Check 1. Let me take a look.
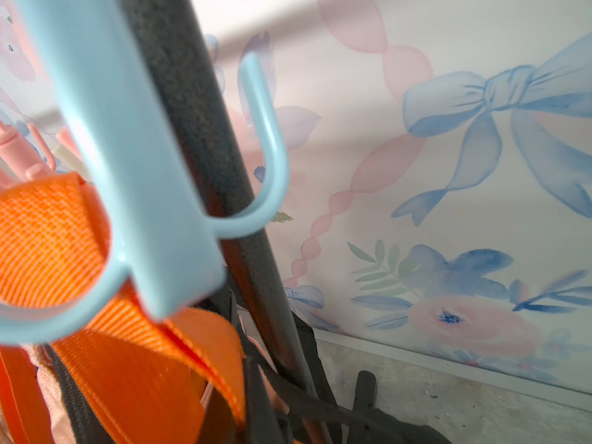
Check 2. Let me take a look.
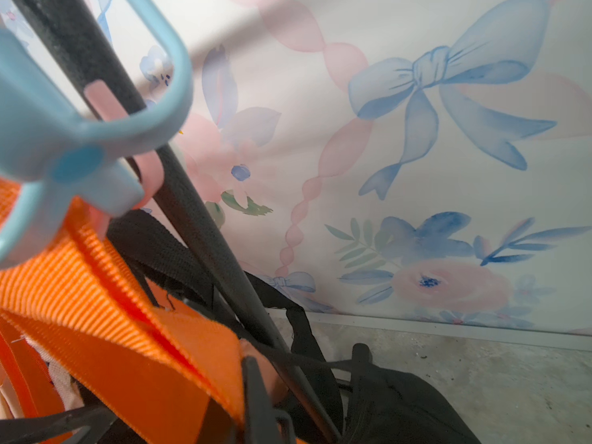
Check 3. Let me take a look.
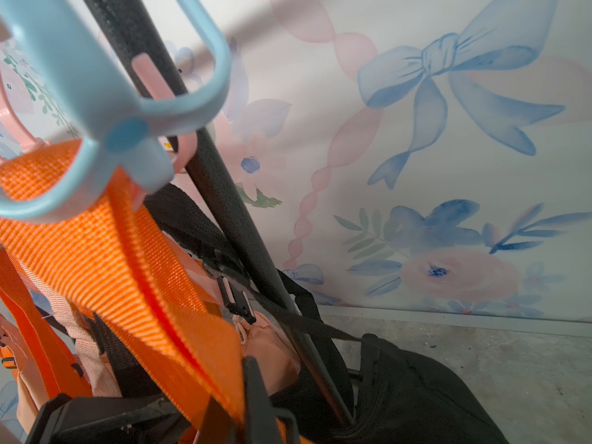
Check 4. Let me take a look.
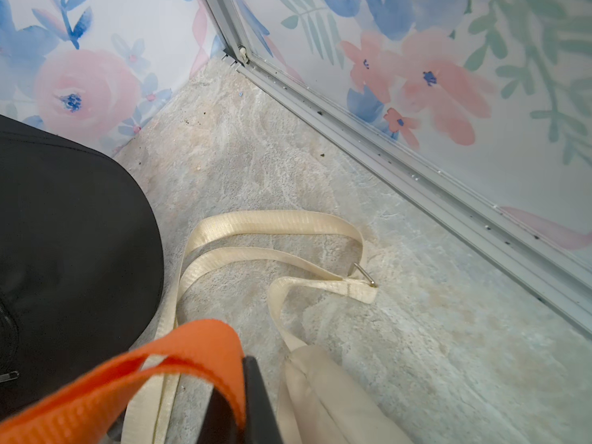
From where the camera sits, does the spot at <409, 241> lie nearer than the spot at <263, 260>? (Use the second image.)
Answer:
yes
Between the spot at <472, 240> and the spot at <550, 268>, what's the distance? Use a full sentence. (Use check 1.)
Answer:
The distance from the spot at <472, 240> to the spot at <550, 268> is 0.073 m.
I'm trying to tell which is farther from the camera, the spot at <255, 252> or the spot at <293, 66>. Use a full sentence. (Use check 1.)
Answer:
Of the spot at <255, 252> and the spot at <293, 66>, the camera is farther from the spot at <293, 66>.
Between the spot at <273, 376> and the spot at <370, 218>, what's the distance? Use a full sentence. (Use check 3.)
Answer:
The straight-line distance between the spot at <273, 376> and the spot at <370, 218> is 0.252 m.
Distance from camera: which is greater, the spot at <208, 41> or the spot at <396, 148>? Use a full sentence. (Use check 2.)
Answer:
Seen from the camera, of the spot at <208, 41> and the spot at <396, 148> the further one is the spot at <396, 148>.
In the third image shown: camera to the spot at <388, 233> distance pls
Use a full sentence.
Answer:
The spot at <388, 233> appears at a camera distance of 0.441 m.
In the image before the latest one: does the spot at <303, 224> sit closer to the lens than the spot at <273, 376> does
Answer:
no
